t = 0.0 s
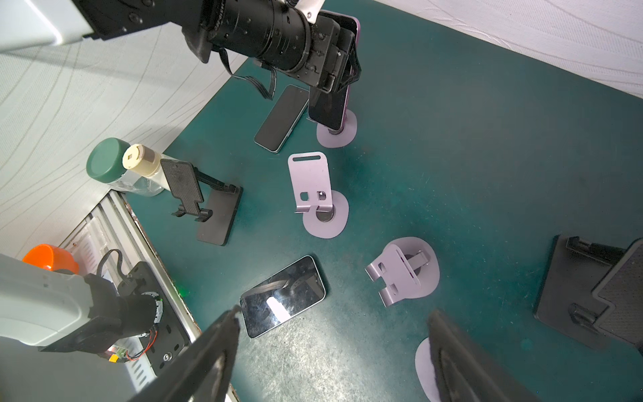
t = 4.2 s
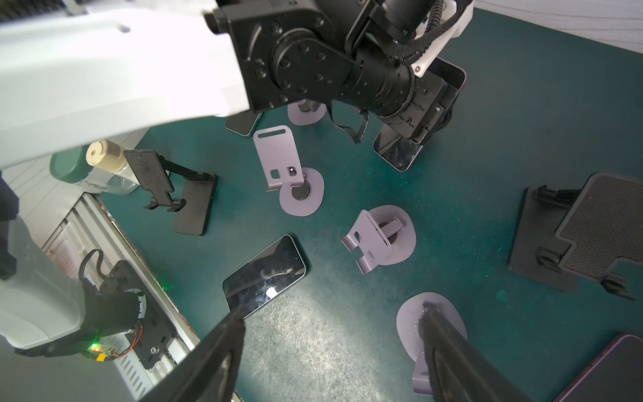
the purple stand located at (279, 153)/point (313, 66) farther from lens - The purple stand located at (279, 153)
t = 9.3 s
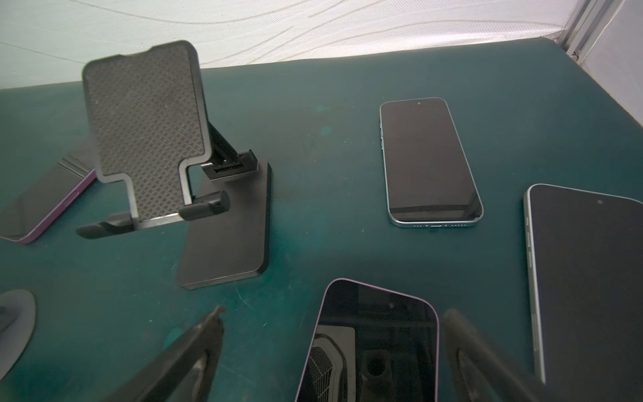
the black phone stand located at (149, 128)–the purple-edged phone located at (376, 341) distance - 17 cm
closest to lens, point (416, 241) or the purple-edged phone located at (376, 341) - The purple-edged phone located at (376, 341)
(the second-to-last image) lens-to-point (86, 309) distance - 30 cm
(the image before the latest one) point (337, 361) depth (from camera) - 32 cm
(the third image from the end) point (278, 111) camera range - 50 cm
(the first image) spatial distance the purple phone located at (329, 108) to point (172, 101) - 43 cm
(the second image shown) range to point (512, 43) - 37 cm
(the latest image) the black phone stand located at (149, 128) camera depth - 13 cm
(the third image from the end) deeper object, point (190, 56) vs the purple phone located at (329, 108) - Point (190, 56)
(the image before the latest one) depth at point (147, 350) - 39 cm
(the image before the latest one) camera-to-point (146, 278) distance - 43 cm
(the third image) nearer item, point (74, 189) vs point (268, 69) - Point (74, 189)
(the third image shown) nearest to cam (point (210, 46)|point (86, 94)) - Point (86, 94)
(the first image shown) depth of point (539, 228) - 32 cm
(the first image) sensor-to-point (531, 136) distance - 36 cm
